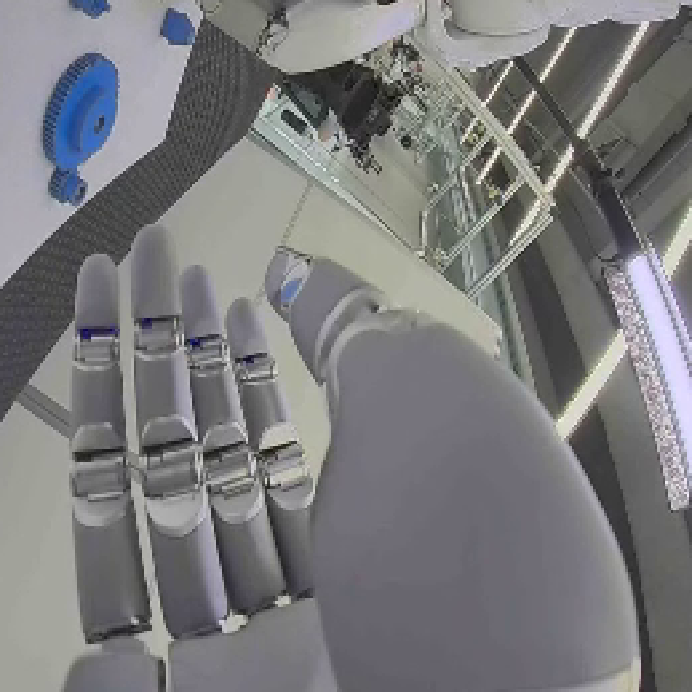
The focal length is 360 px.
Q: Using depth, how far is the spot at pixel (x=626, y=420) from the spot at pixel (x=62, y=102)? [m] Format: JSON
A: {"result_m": 2.936}
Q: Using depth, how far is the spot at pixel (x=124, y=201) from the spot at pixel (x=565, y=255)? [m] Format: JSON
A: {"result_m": 3.490}
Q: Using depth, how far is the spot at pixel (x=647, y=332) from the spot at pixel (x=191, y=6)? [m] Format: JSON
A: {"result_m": 0.753}
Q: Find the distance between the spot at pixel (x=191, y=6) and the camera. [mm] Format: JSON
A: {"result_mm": 244}
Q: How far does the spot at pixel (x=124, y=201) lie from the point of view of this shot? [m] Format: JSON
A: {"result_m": 0.345}
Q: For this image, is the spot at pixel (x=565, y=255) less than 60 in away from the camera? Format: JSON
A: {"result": false}
